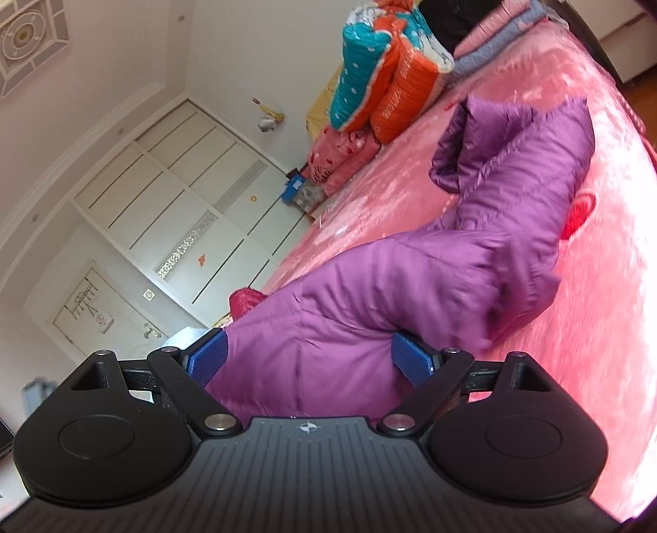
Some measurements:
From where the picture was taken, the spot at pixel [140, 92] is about 2.2 m away.
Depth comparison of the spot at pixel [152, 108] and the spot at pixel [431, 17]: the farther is the spot at pixel [152, 108].
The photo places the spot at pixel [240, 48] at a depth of 1.9 m.
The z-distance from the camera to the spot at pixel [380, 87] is 1.1 m.
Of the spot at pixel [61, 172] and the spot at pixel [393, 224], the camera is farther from the spot at pixel [61, 172].
